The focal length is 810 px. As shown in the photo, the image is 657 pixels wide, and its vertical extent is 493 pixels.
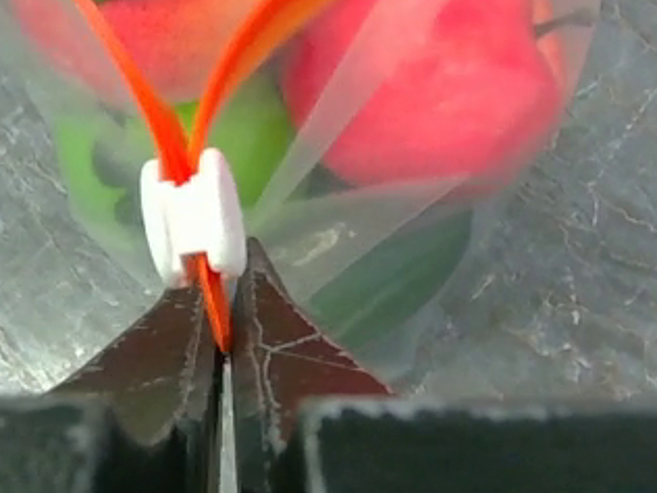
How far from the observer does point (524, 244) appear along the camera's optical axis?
317 mm

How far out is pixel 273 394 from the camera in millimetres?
81

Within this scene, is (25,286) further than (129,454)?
Yes

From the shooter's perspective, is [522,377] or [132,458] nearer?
[132,458]

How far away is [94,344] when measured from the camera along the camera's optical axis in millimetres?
311

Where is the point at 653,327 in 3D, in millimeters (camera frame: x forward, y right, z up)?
(307, 114, -28)

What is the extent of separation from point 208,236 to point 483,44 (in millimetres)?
118

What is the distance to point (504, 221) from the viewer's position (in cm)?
32.0

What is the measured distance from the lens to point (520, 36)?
20.5 cm

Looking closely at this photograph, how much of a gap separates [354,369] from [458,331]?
22.6 centimetres

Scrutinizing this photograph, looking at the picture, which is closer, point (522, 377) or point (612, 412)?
point (612, 412)

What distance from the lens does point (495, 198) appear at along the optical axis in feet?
1.054

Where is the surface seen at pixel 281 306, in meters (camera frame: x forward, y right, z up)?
(0.109, -0.006, -0.008)

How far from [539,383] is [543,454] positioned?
0.277 meters

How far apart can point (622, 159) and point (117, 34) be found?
0.228 meters

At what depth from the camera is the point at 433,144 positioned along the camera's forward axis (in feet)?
0.677

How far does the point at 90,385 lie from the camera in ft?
0.268

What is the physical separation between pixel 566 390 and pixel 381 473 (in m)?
0.282

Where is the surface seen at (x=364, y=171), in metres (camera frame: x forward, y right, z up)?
(0.214, 0.009, 0.020)

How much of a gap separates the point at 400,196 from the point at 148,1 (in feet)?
0.312

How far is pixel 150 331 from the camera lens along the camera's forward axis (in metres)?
0.099
